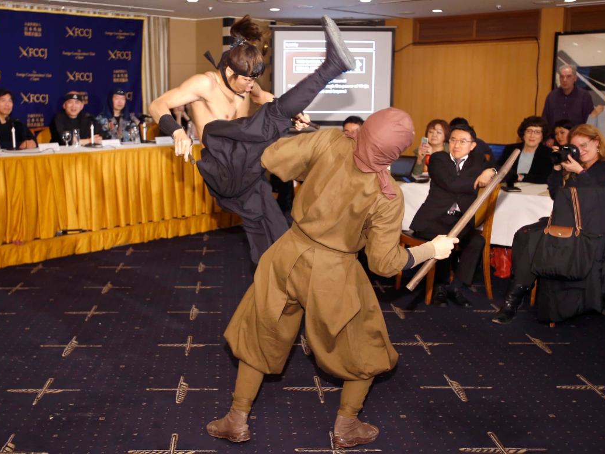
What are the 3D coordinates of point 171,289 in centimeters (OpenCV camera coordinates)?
(-93, 45, 481)

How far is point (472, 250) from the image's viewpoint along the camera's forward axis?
4500 mm

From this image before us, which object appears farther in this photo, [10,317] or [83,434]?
[10,317]

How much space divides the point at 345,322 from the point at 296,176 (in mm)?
552

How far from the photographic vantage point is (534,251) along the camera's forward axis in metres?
4.13

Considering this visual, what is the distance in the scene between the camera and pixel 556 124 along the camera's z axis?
5.57 meters

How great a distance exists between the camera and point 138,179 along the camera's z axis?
5961 mm

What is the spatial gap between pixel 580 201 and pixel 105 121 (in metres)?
4.18

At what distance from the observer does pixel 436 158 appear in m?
4.44

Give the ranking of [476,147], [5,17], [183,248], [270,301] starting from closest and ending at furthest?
1. [270,301]
2. [476,147]
3. [183,248]
4. [5,17]

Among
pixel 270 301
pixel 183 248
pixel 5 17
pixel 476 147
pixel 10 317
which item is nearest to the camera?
pixel 270 301

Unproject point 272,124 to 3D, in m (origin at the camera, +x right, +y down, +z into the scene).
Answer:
(-0.12, -0.43, 2.79)

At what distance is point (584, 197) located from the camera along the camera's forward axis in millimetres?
3916

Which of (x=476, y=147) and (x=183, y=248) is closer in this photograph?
(x=476, y=147)

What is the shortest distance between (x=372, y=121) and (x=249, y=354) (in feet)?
3.40

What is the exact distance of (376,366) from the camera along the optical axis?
254cm

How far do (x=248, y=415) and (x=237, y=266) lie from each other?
8.52 ft

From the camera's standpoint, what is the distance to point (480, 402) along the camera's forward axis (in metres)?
3.12

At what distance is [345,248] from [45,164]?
368 cm

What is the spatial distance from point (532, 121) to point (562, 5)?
3.63 metres

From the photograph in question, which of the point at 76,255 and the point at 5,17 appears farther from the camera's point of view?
the point at 5,17

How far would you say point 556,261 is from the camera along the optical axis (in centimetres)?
394

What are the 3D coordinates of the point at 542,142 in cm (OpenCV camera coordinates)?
(194, -68, 540)
